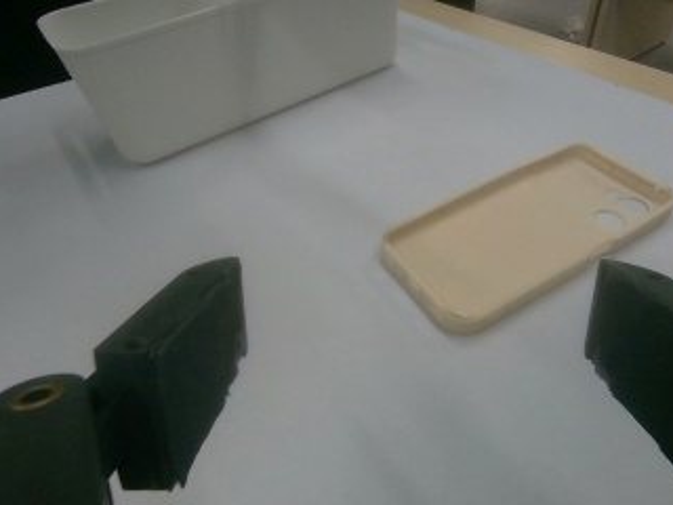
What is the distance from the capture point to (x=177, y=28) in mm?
314

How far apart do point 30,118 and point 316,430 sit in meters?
0.41

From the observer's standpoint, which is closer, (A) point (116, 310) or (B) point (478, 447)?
(B) point (478, 447)

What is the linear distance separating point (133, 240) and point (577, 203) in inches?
11.05

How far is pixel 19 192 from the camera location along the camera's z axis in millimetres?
353

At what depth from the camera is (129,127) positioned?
33.5 cm

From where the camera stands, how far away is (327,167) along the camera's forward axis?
1.092 ft

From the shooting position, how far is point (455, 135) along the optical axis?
342mm

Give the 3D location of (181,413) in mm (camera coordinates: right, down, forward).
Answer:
(-24, 25, 72)

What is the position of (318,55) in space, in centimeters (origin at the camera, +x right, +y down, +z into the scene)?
(-1.4, -16.4, 38.3)

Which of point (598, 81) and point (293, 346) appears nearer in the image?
point (293, 346)

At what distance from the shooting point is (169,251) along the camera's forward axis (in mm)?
290

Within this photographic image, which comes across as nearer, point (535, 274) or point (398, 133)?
point (535, 274)

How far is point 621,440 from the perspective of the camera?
176 mm

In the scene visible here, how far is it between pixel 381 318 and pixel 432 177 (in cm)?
12.2

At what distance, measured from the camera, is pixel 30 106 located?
453 mm

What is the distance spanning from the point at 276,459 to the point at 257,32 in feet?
0.96
